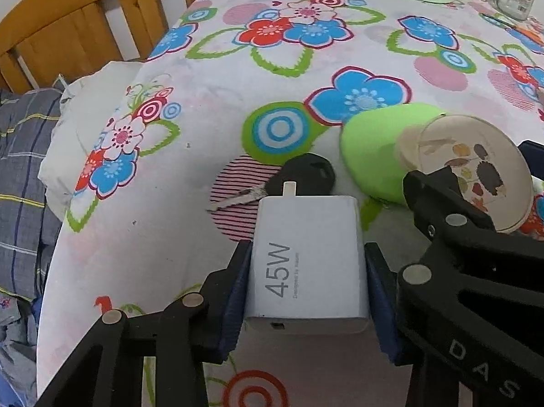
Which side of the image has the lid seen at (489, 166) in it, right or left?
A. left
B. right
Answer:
B. right
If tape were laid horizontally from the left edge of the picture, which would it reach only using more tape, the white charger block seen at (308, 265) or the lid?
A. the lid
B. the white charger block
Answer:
A. the lid
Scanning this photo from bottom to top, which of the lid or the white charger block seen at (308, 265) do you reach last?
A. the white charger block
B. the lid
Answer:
B. the lid
